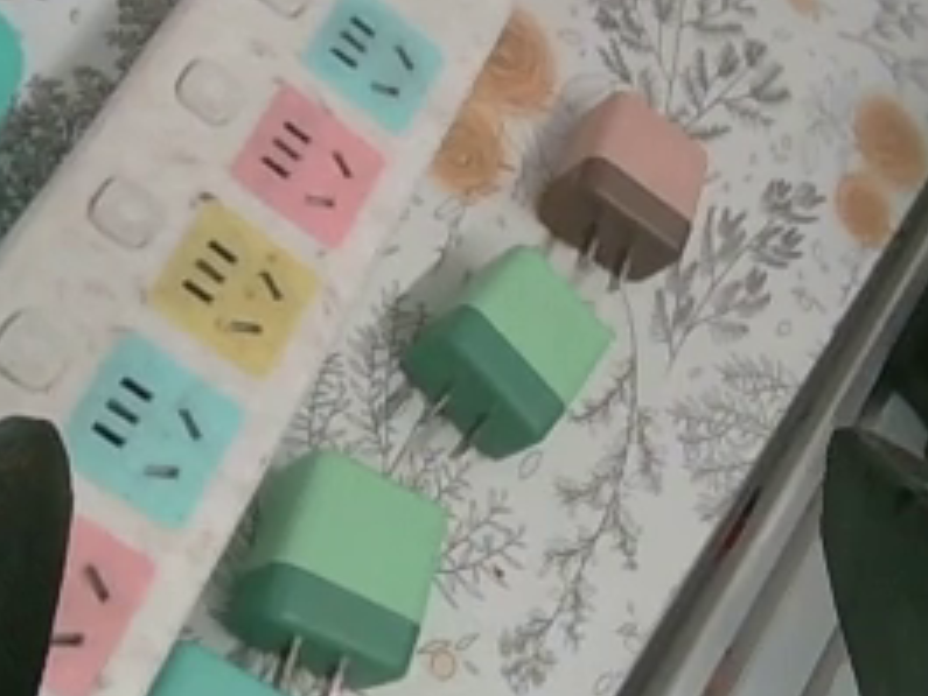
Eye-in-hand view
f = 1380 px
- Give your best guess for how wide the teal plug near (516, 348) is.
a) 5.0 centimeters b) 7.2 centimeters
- a
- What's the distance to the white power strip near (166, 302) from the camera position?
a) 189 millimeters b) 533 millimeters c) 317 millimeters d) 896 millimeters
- c
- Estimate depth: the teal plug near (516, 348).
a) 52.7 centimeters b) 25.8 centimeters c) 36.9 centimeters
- c
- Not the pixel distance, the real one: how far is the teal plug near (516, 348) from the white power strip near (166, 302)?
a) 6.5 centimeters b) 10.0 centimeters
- b
